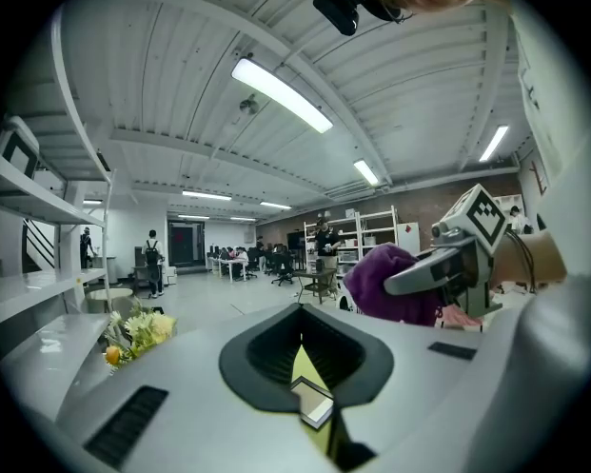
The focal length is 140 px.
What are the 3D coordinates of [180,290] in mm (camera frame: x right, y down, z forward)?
(-3337, 1588, 3387)

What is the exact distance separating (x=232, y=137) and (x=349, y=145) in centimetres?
203.7

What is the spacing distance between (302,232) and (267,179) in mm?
2687

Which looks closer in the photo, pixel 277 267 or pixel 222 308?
pixel 222 308

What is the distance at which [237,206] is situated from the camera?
525.5 cm

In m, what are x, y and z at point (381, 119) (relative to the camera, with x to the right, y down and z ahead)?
(1.277, -1.742, 1.594)

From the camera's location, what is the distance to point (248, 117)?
158.1 centimetres

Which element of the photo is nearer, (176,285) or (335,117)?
(335,117)

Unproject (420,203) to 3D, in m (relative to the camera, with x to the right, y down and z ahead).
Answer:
(3.562, -0.944, 3.305)

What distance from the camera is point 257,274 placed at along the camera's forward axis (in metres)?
5.712

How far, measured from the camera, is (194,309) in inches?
93.88

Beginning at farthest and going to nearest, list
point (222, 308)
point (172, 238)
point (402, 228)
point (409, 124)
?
point (172, 238)
point (402, 228)
point (222, 308)
point (409, 124)

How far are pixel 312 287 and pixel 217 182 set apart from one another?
3.480 metres

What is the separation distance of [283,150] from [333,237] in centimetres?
194.5

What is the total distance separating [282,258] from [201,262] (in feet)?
12.810

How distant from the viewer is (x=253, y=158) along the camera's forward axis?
260.5cm

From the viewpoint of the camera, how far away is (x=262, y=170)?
2.826 metres

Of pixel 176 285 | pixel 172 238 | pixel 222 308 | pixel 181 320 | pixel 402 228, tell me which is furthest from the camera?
pixel 172 238

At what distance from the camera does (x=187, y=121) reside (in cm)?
138.2

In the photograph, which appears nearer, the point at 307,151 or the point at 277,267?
the point at 307,151

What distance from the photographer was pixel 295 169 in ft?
10.510

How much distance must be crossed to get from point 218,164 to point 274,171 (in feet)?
4.010

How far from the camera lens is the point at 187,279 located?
471.1cm
